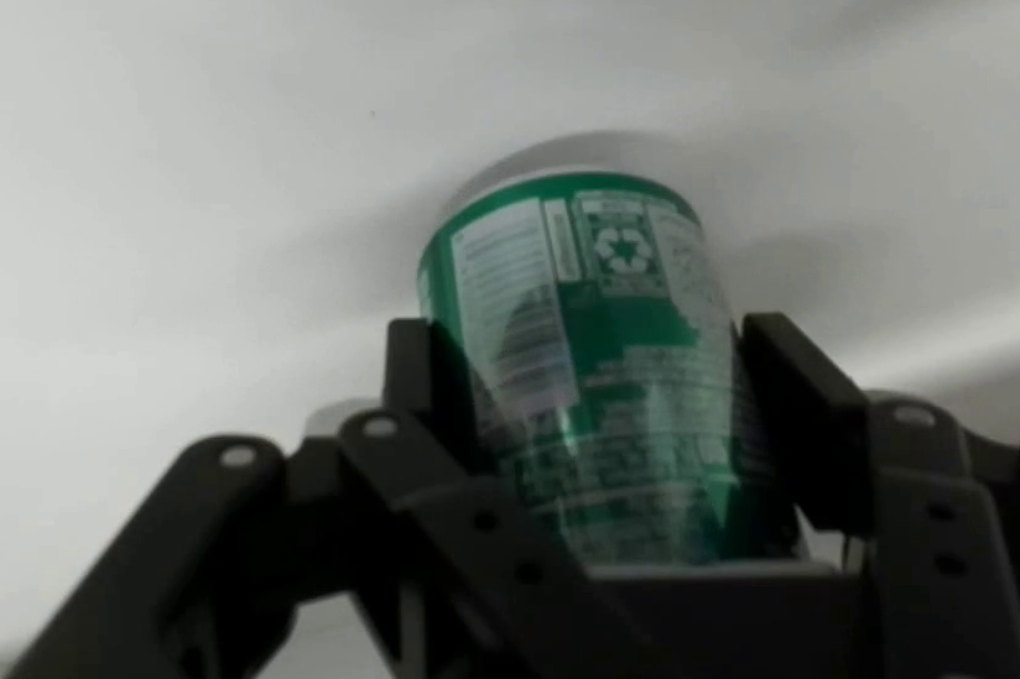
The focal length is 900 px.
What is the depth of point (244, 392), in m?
0.232
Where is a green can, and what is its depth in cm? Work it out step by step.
Position in the image: (576, 259)
Endpoints: (475, 415), (733, 341)
Apparent size = √((733 − 475)² + (415 − 341)²) = 268 px
Actual size ≈ 4.4 cm
Depth = focal length × actual size / apparent size = 900 × 4.4 / 268 = 14.8 cm
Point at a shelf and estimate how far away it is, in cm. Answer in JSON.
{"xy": [94, 266], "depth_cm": 18.9}
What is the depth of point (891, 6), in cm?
15.4
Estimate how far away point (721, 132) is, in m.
0.174
